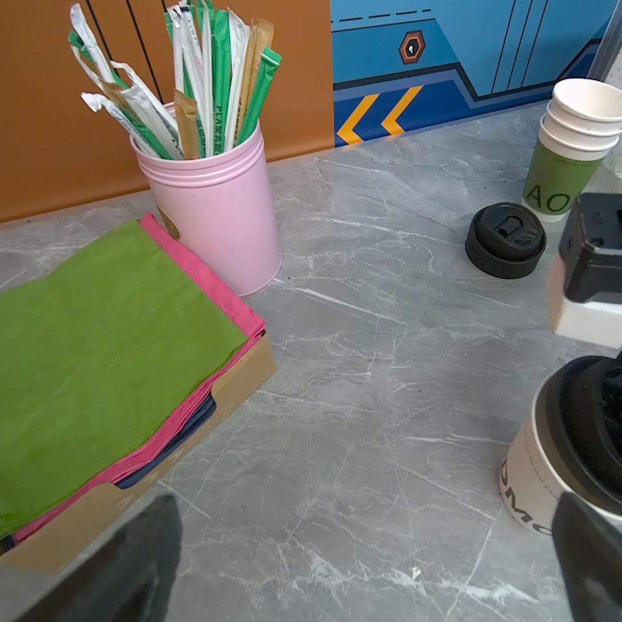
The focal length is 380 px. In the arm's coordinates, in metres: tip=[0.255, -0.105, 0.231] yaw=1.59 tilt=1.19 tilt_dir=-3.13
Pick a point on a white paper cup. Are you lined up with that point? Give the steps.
White paper cup: at (531, 484)
Going straight down, the gripper lands at: (352, 606)
Offset right in the picture ≈ 0.117 m
Offset up in the picture ≈ 0.055 m
Picture right, in the arm's axes = (cos(yaw), sin(yaw)) = (cos(1.59), sin(1.59)) = (-0.019, 1.000)
Picture up, in the arm's axes = (-sin(yaw), cos(yaw)) = (-1.000, -0.019)
Move = offset right · picture right + offset up · picture up = 0.117 · (-0.019, 1.000) + 0.055 · (-1.000, -0.019) = (-0.057, 0.116) m
Goal = tip + move = (0.255, -0.105) + (-0.057, 0.116) = (0.198, 0.011) m
Distance to move = √((-0.057)² + 0.116²) = 0.129 m
Lined up (within 0.02 m)? 0.129 ≥ 0.02, so no
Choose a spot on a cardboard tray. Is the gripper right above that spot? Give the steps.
Cardboard tray: at (50, 549)
Going straight down, the gripper lands at: (352, 606)
Offset right in the picture ≈ -0.199 m
Offset up in the picture ≈ 0.027 m
Picture right, in the arm's axes = (cos(yaw), sin(yaw)) = (cos(1.59), sin(1.59)) = (-0.019, 1.000)
Picture up, in the arm's axes = (-sin(yaw), cos(yaw)) = (-1.000, -0.019)
Move = offset right · picture right + offset up · picture up = -0.199 · (-0.019, 1.000) + 0.027 · (-1.000, -0.019) = (-0.023, -0.200) m
Goal = tip + move = (0.255, -0.105) + (-0.023, -0.200) = (0.232, -0.305) m
Distance to move = √((-0.023)² + (-0.200)²) = 0.201 m
Lined up (within 0.02 m)? 0.201 ≥ 0.02, so no
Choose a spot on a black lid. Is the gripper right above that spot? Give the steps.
Black lid: at (504, 241)
Going straight down, the gripper lands at: (352, 606)
Offset right in the picture ≈ 0.164 m
Offset up in the picture ≈ 0.301 m
Picture right, in the arm's axes = (cos(yaw), sin(yaw)) = (cos(1.59), sin(1.59)) = (-0.019, 1.000)
Picture up, in the arm's axes = (-sin(yaw), cos(yaw)) = (-1.000, -0.019)
Move = offset right · picture right + offset up · picture up = 0.164 · (-0.019, 1.000) + 0.301 · (-1.000, -0.019) = (-0.304, 0.158) m
Goal = tip + move = (0.255, -0.105) + (-0.304, 0.158) = (-0.049, 0.053) m
Distance to move = √((-0.304)² + 0.158²) = 0.343 m
Lined up (within 0.02 m)? 0.343 ≥ 0.02, so no
